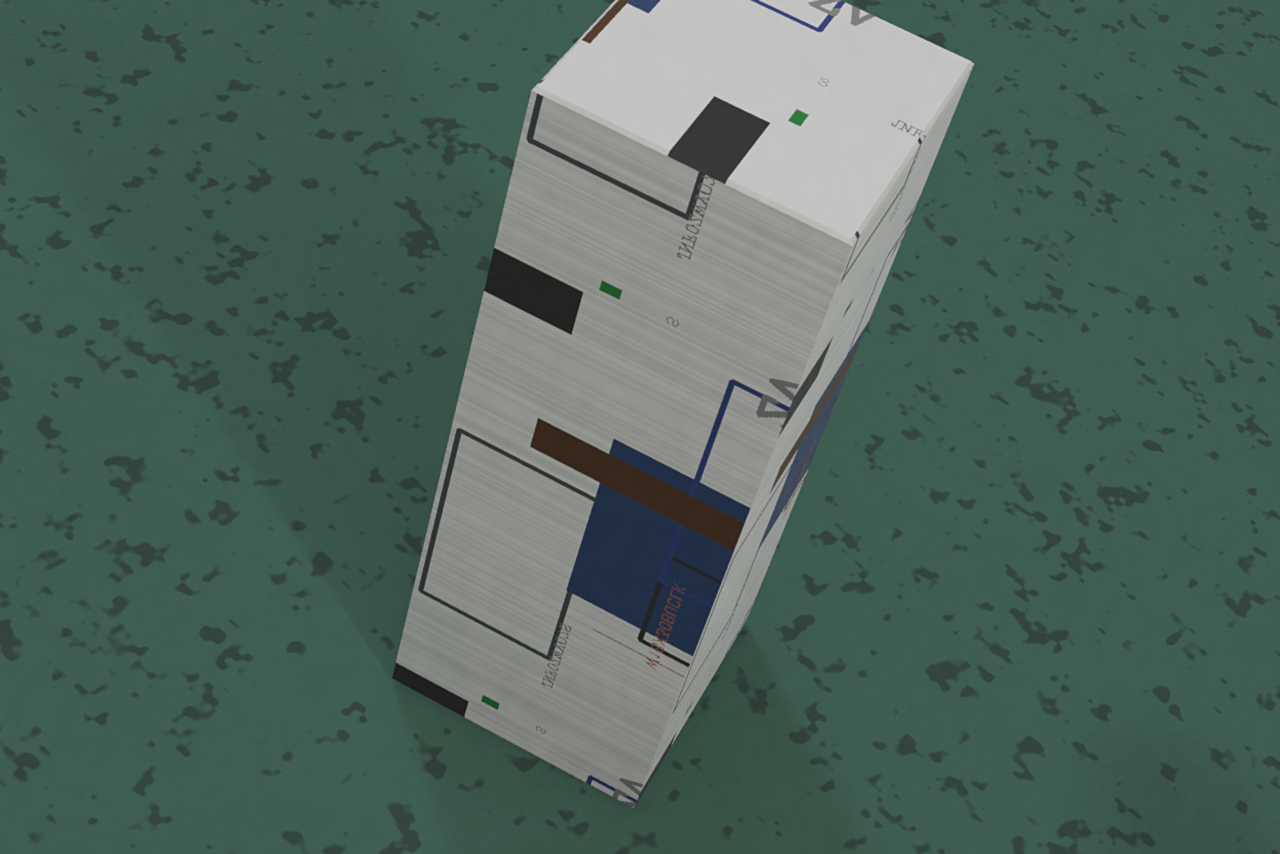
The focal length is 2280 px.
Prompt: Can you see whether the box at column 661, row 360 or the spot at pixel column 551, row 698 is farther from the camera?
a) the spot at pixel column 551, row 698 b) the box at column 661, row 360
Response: a

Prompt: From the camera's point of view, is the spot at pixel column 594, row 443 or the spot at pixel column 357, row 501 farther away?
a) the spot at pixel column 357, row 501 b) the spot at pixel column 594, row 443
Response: a

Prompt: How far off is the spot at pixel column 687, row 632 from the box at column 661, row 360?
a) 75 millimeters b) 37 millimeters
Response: a

